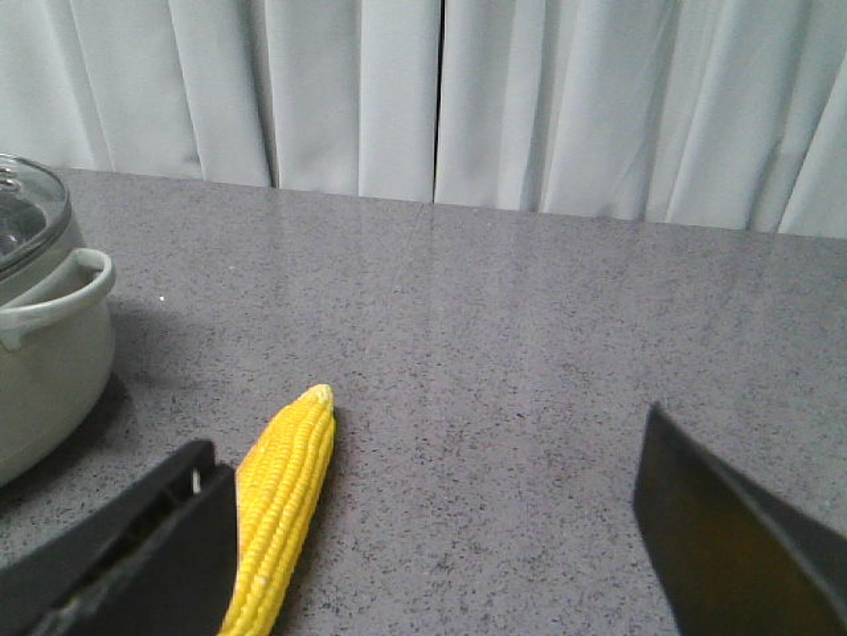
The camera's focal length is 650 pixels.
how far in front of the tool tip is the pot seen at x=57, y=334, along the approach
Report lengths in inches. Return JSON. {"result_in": 9.6}
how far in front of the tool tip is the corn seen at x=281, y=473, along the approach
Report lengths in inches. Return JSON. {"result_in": 7.7}
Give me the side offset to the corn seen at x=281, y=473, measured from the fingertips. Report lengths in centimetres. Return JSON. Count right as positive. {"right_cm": -7.8}
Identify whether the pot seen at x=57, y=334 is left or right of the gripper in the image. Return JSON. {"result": "left"}
